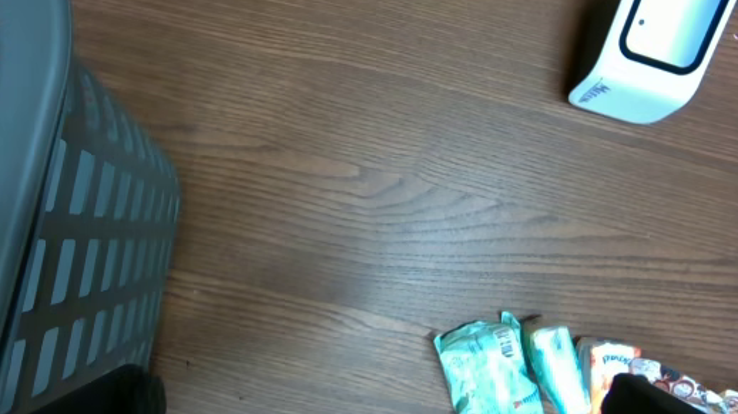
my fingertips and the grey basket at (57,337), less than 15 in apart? yes
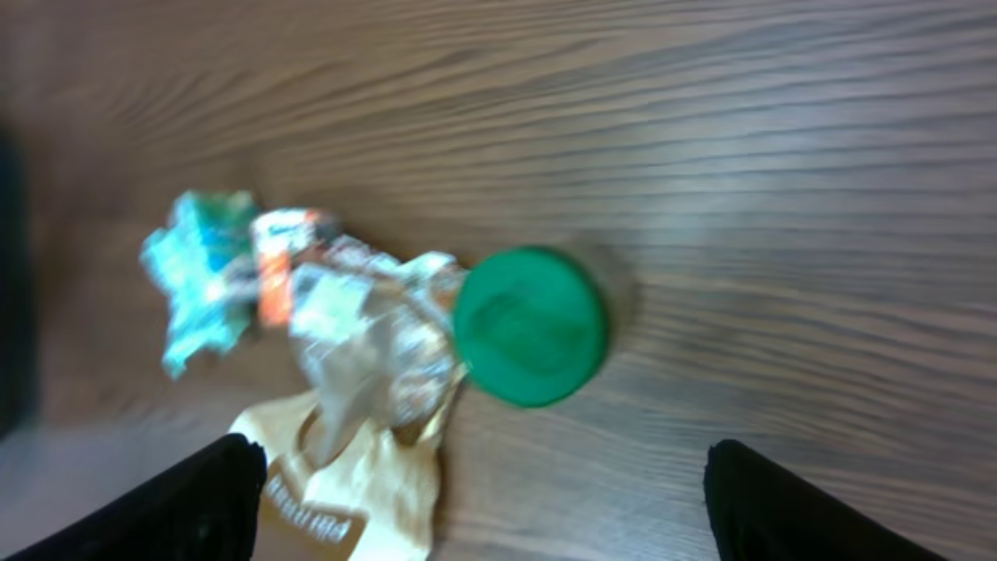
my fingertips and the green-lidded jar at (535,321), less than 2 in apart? no
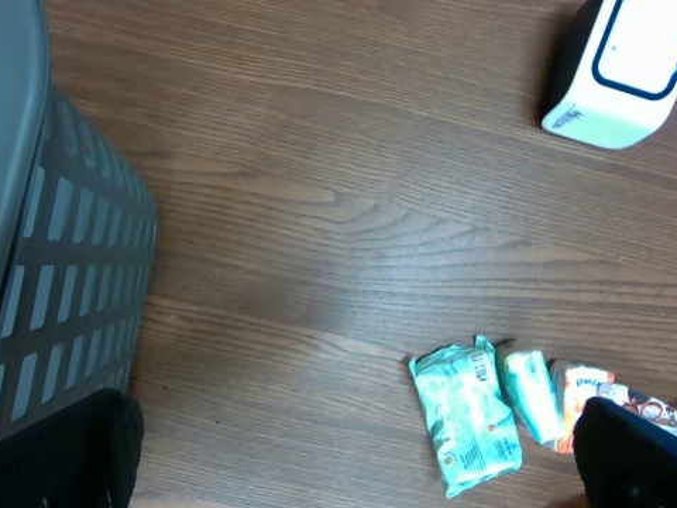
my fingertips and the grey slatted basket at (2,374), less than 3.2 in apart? no
